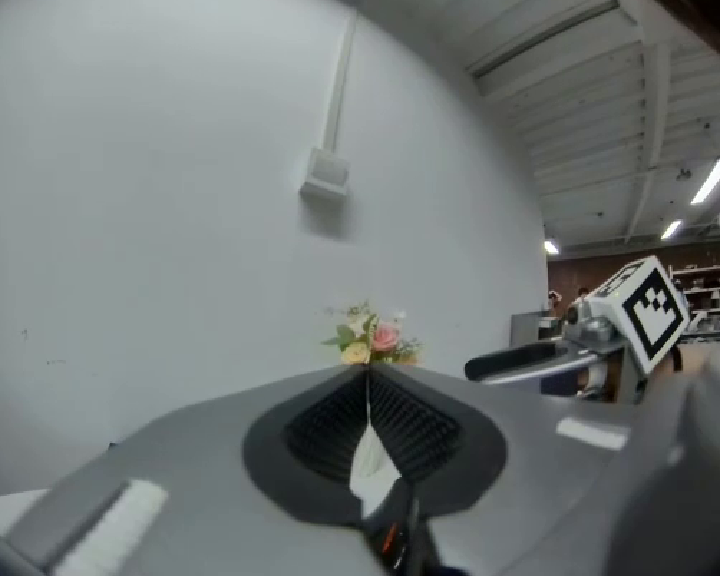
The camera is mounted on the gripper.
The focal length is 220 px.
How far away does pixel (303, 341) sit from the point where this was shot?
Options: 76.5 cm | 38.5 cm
38.5 cm
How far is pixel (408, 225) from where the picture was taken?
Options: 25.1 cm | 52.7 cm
52.7 cm
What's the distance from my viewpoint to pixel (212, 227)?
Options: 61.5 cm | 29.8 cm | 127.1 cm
29.8 cm
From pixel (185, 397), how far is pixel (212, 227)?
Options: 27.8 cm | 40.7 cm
27.8 cm
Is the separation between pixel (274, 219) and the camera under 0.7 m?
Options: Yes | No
Yes
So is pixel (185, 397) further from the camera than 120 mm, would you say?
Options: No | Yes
Yes
